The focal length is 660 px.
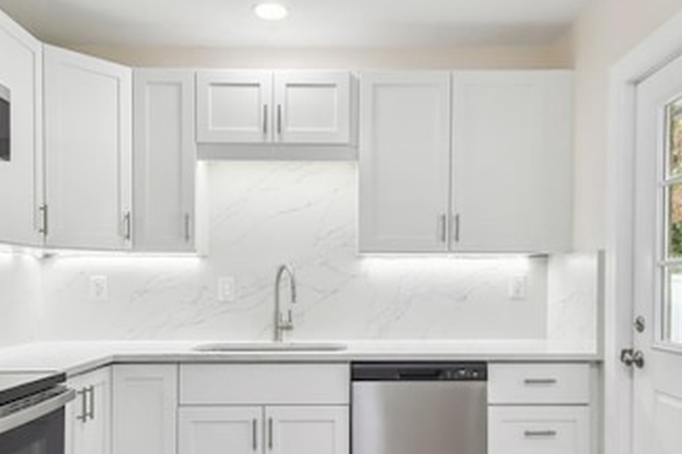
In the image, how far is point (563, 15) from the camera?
3.18 meters

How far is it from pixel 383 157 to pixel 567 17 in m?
1.08

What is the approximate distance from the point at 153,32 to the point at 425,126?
1.42 meters

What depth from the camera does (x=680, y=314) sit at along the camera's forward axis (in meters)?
2.25

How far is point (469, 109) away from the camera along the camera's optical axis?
327 cm

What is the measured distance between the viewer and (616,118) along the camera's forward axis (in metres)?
2.69

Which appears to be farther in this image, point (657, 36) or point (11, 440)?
point (657, 36)

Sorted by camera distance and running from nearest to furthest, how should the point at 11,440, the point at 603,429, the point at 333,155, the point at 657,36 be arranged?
the point at 11,440 → the point at 657,36 → the point at 603,429 → the point at 333,155

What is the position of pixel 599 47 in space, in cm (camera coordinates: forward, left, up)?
(293, -112, 77)

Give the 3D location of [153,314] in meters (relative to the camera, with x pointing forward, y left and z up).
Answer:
(3.47, 0.99, -0.47)

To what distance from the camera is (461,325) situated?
11.4ft

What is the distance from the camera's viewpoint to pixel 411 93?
328 cm

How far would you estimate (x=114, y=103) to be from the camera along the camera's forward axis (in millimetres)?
3191

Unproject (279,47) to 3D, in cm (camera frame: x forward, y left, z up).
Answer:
(352, 32, 92)

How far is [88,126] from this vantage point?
10.1 ft

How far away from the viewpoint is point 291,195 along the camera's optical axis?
3.56m

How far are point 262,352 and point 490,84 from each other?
169 centimetres

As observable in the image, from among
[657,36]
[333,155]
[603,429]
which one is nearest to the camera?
[657,36]

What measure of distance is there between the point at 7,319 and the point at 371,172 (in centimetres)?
185

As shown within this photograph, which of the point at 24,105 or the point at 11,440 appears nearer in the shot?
the point at 11,440

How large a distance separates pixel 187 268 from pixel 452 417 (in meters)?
1.59

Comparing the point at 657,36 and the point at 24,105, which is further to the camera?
the point at 24,105

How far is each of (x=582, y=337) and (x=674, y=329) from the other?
0.72 m
